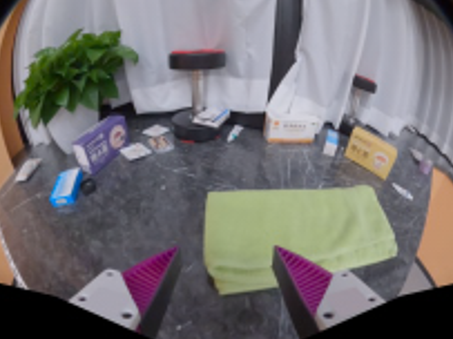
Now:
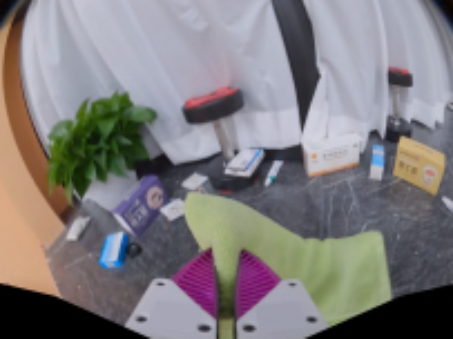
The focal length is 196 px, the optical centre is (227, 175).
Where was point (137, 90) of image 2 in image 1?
[129, 32]
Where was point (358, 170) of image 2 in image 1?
[312, 145]
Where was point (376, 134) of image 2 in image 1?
[330, 126]
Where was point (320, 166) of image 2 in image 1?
[279, 133]
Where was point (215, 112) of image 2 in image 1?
[200, 63]
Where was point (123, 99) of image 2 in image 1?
[114, 36]
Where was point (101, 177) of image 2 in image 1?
[71, 106]
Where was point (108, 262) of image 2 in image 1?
[59, 198]
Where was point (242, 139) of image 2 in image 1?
[210, 99]
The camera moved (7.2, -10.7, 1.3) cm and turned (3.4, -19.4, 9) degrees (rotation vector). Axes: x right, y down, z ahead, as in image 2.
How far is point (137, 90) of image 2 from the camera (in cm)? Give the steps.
Match in image 1: (129, 32)
Lens distortion: too large to triangulate
Estimated depth ≈ 48.6 cm
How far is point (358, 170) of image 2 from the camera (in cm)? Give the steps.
Match in image 1: (312, 145)
Lens distortion: too large to triangulate
Estimated depth ≈ 46.0 cm
